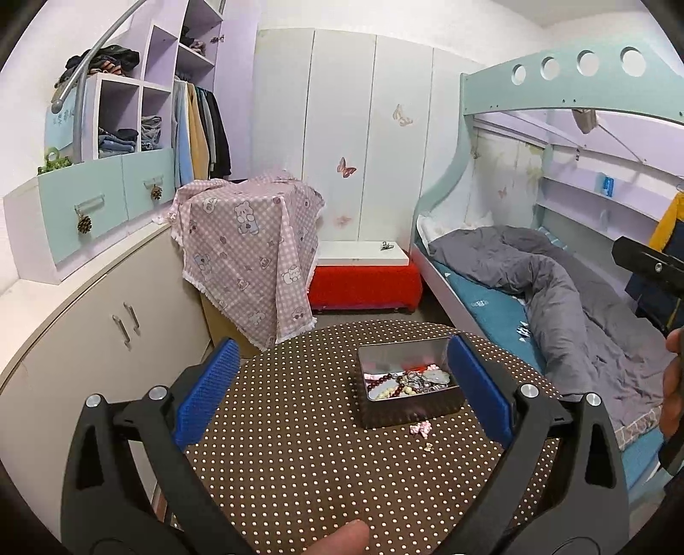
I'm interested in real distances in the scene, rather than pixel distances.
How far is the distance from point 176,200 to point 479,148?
6.152 feet

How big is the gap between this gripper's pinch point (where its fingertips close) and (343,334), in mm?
340

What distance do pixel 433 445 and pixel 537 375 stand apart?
24.8 centimetres

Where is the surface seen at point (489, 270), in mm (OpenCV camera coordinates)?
(743, 35, 1203)

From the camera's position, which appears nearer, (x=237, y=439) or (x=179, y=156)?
(x=237, y=439)

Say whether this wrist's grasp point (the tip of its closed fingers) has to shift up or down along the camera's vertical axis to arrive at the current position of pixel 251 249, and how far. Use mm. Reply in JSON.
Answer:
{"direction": "up", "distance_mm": 92}

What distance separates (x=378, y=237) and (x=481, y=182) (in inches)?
34.77

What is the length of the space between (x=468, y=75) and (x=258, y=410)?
197.7cm

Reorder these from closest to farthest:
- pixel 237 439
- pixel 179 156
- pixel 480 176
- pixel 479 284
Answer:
pixel 237 439 → pixel 179 156 → pixel 479 284 → pixel 480 176

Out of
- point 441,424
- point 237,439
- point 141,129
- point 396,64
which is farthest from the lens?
point 396,64

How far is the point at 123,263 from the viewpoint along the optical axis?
0.583 meters

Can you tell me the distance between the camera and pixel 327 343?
0.436m

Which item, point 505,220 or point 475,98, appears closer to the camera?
point 475,98

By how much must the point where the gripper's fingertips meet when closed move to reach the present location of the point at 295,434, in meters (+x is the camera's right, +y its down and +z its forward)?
(-0.059, 0.176, 0.142)

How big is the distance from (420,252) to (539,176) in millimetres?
1316

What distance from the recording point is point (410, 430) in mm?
280

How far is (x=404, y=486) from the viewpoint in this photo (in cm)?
20.8

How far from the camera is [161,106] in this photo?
81.3 cm

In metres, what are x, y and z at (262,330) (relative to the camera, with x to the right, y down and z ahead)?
(-0.357, 0.295, 1.107)

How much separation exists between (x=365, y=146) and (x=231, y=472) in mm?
1690

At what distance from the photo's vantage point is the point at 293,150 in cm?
152.6

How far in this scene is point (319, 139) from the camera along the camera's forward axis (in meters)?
1.513

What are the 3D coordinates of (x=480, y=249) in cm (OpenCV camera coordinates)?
(79.6, -8.5, 139.2)

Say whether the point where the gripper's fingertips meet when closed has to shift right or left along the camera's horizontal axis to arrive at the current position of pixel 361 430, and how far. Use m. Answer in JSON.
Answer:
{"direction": "right", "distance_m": 0.023}

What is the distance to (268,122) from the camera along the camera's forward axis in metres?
1.424

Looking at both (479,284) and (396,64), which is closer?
(479,284)

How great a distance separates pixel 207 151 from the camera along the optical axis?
3.644ft
